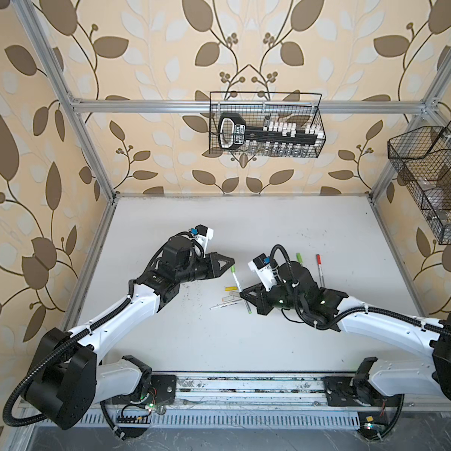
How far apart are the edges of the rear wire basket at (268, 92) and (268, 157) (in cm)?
23.2
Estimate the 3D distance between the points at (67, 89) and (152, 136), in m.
0.31
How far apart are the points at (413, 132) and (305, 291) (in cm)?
61.8
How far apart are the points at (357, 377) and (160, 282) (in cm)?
53.3
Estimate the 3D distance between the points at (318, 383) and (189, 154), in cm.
90.1
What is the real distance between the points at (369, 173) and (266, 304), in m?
0.81
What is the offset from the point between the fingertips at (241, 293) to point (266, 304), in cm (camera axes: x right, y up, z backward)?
6.0, -0.8, 8.5
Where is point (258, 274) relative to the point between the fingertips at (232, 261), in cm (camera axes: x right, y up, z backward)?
6.7, -2.4, 7.9
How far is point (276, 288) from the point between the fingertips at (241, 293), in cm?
12.4
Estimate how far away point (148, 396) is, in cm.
73.8
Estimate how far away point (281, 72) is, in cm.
87.5
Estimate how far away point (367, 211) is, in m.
1.18
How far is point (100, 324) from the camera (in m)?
0.48
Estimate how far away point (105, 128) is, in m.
1.04
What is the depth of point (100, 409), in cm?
72.0
